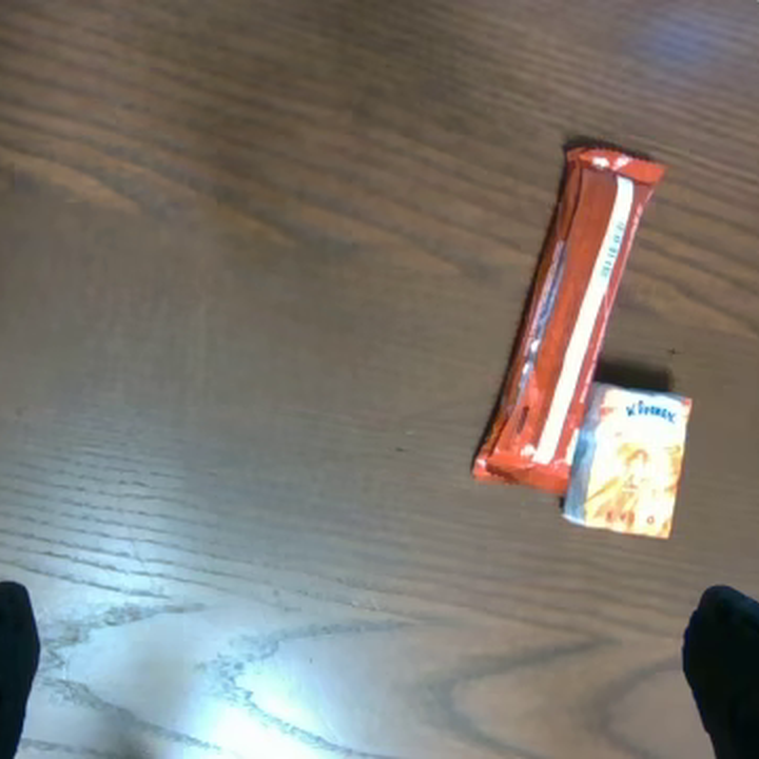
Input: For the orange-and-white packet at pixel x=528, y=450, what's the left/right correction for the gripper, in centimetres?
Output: 9 to the right
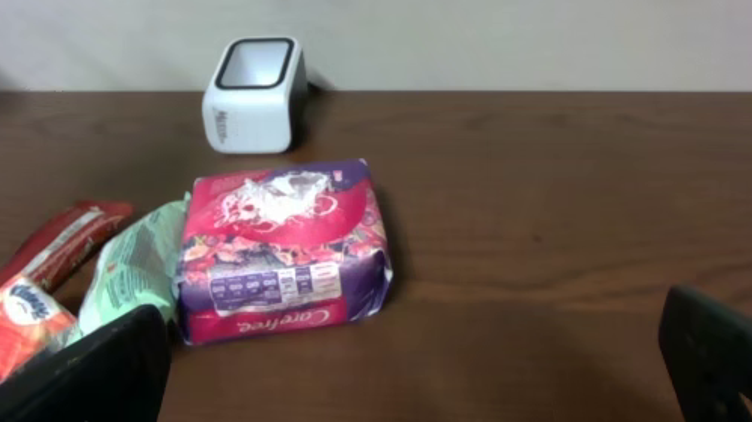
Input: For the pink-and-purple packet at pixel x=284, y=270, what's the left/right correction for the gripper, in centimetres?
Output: 7 to the left
